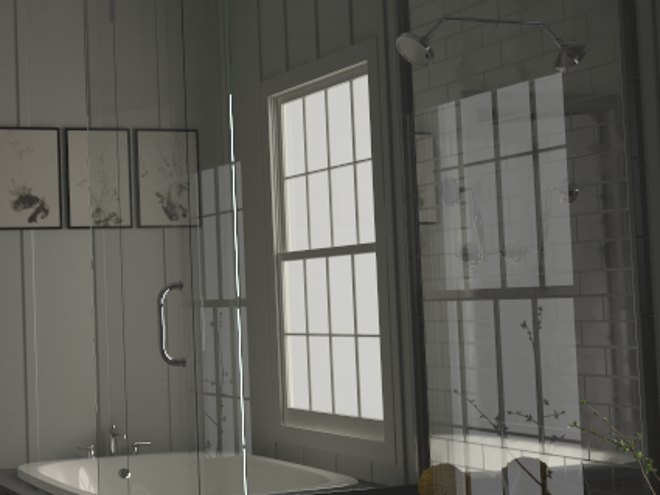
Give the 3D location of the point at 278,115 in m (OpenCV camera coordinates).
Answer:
(-0.13, -0.33, 3.42)

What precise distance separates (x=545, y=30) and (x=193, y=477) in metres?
1.53

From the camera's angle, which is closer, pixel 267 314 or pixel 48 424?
pixel 267 314

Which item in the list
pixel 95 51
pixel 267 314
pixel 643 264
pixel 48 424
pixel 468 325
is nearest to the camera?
pixel 267 314

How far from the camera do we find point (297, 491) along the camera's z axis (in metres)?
3.39

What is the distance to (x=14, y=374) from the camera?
5.97 m

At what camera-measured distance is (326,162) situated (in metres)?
3.48

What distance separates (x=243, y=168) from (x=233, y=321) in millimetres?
379

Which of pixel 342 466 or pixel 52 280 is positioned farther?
pixel 52 280

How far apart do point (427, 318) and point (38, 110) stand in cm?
304

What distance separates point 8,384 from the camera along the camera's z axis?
5949 mm

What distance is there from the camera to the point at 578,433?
12.4 ft

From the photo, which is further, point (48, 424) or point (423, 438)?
point (48, 424)

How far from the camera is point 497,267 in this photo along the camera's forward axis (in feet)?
12.1

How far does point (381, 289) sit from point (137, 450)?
1.00 metres

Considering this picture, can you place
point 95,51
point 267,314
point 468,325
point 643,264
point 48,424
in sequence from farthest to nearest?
point 48,424
point 95,51
point 643,264
point 468,325
point 267,314

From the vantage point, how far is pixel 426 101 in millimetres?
3618

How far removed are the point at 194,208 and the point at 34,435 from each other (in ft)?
8.97

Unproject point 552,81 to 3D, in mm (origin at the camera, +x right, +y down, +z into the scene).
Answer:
(594, -450, 3799)

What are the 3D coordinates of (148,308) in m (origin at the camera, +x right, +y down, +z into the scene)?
(-0.52, 0.18, 3.94)

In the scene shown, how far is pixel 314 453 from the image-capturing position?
342cm

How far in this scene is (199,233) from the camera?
3570mm

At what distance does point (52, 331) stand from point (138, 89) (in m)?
2.34
